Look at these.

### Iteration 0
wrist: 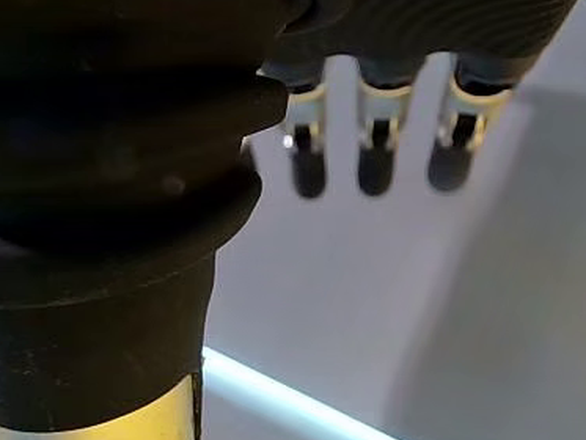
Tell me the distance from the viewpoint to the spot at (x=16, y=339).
It's roughly 2.5 inches from the lens.
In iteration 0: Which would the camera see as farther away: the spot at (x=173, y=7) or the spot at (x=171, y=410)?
I'd go with the spot at (x=171, y=410).

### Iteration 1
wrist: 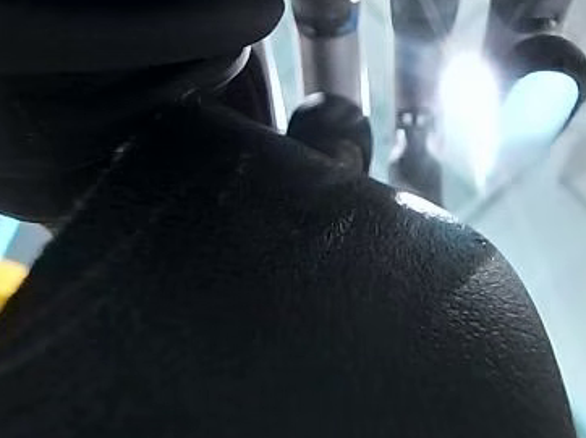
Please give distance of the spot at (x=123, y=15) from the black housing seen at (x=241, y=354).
About 1.6 inches, straight-line.
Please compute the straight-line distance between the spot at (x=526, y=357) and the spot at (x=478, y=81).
Around 2.9 inches, point to point.
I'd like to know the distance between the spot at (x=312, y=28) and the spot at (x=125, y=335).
3.3 inches or so.
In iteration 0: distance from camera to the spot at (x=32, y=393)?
The camera is 2.7 inches from the spot at (x=32, y=393).

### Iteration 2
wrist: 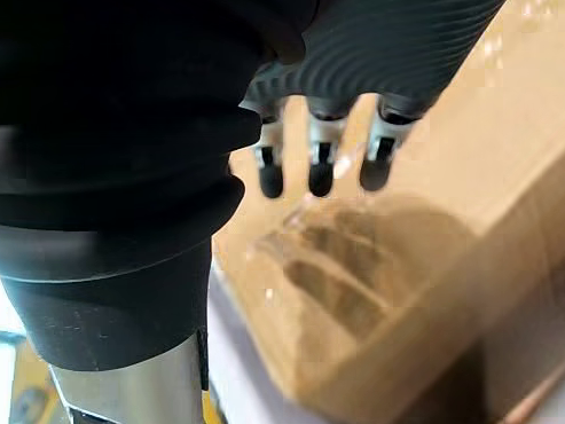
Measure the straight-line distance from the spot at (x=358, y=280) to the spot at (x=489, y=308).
Around 3.0 inches.
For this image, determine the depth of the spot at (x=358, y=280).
7.0 inches.
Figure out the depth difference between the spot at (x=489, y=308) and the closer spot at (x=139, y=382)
Close to 4.7 inches.
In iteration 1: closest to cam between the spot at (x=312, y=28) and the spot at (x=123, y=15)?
The spot at (x=123, y=15) sits closer.
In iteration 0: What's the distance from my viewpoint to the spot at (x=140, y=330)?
It's 2.7 inches away.
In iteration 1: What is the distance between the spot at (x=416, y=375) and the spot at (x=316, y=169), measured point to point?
Estimated: 1.2 inches.
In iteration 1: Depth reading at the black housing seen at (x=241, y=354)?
2.1 inches, roughly.
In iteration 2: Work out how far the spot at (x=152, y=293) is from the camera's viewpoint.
2.4 inches, roughly.
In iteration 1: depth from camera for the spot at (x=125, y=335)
2.1 inches from the camera.
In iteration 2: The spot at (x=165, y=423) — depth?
Close to 2.8 inches.
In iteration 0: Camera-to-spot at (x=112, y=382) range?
It's 2.8 inches away.
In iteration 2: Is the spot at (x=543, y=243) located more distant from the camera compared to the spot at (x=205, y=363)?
Yes
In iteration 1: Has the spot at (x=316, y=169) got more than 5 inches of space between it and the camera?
No
